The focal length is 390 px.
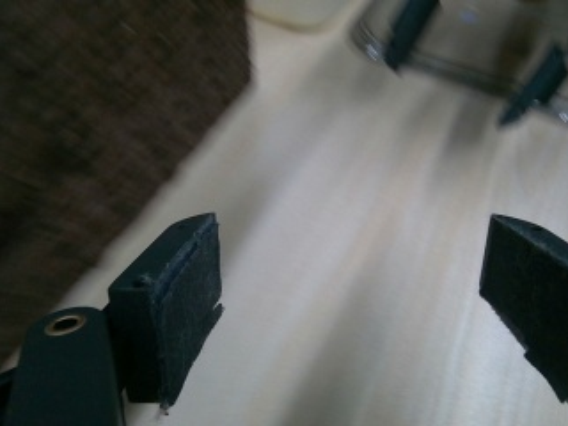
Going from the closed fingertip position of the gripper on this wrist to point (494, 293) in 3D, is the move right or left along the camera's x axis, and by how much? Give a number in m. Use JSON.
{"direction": "right", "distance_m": 0.033}

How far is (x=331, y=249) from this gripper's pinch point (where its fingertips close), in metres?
0.053

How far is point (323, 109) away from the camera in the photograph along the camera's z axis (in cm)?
21.0

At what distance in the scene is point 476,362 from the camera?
139mm

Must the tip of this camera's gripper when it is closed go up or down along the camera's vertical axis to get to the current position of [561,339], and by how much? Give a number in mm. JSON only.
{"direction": "down", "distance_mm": 17}

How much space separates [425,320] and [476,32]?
0.673 ft

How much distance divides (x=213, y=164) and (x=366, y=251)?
8.3 centimetres

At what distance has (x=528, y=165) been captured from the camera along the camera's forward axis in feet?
0.619

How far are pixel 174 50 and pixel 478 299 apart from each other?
0.165 meters

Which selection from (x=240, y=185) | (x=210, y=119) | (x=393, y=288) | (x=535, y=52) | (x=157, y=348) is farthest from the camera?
(x=535, y=52)

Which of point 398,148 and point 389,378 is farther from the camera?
point 398,148

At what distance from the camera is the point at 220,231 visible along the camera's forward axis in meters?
0.169

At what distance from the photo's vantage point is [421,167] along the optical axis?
0.188m

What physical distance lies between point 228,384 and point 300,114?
136 mm

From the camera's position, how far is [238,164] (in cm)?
18.9

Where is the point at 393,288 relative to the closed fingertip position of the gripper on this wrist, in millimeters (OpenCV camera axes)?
(25, 23, 43)

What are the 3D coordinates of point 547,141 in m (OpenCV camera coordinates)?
(0.144, -0.039, 0.197)

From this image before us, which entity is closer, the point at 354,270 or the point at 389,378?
the point at 389,378

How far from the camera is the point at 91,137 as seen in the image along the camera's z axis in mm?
149

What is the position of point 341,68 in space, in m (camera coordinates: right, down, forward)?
(0.035, -0.086, 0.228)

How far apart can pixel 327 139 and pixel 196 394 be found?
130 mm

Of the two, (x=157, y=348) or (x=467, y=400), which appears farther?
(x=467, y=400)

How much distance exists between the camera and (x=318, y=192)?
0.180 metres

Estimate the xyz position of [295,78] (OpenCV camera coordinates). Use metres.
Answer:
(0.007, -0.077, 0.222)

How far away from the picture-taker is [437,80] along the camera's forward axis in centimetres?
22.3

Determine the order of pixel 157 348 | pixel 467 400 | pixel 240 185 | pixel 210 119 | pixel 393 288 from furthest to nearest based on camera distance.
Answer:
pixel 210 119 > pixel 240 185 > pixel 393 288 > pixel 467 400 > pixel 157 348
